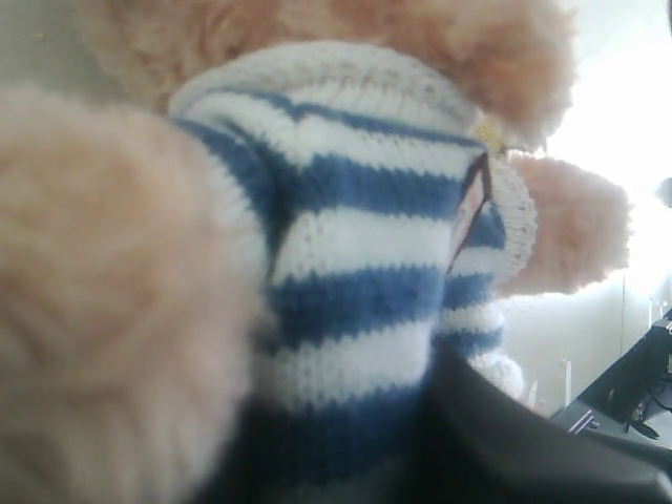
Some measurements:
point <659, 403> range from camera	47 inches
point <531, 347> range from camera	20 inches
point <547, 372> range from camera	22 inches
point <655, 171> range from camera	42 inches
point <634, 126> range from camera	35 inches
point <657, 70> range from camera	42 inches
